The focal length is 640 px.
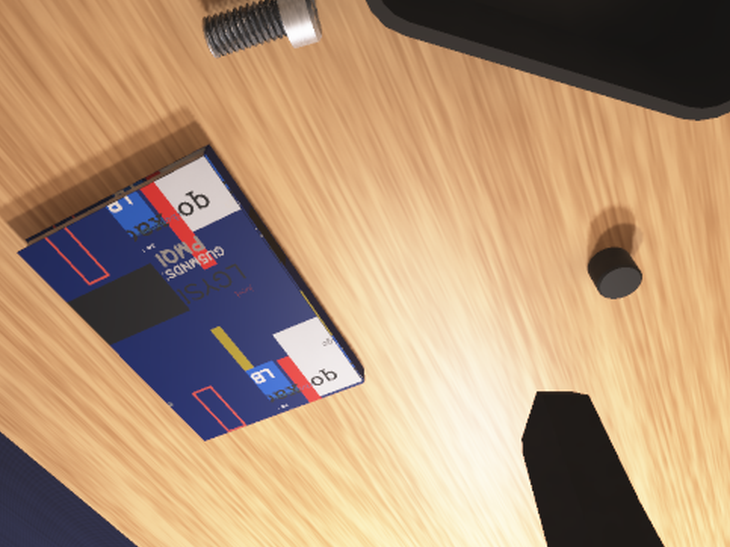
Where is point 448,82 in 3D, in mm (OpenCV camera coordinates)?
(43, -100, 342)

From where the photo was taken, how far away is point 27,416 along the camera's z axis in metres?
0.478

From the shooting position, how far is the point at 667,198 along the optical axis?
39.3cm

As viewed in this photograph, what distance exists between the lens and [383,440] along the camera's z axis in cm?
51.3

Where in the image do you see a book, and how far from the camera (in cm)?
(197,298), 40.0 cm

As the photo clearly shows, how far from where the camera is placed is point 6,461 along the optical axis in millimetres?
690

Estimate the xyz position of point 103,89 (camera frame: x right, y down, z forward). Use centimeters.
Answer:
(-13.8, -9.7, 33.2)

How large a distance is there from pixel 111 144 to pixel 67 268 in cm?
8.5

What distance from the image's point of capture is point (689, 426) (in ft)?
1.704

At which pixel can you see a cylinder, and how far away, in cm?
[614, 272], 39.7 cm

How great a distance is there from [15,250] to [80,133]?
0.318 ft

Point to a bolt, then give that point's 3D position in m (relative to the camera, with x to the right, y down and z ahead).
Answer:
[266,20], at (-0.045, -0.116, 0.295)

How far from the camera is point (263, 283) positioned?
0.396m

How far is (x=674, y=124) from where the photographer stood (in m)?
0.364

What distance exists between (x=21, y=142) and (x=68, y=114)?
34mm

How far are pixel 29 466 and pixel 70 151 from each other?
1.693 feet

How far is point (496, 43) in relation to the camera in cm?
25.9
